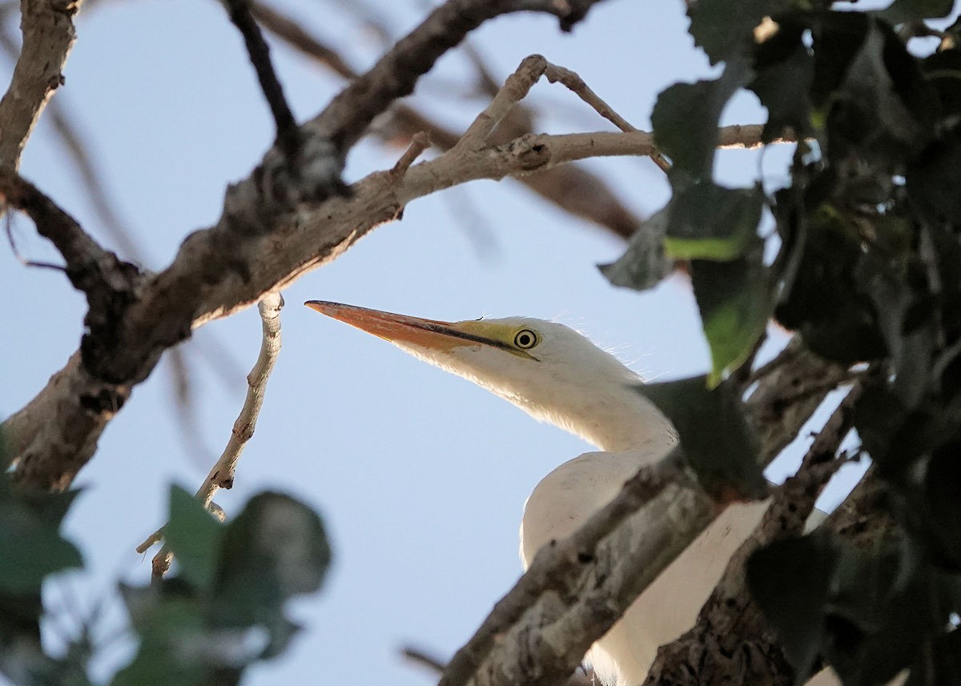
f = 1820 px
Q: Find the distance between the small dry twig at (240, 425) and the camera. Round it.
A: 112 cm.
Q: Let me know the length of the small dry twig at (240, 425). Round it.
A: 18 cm.
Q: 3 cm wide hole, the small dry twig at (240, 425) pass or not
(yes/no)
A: Yes.
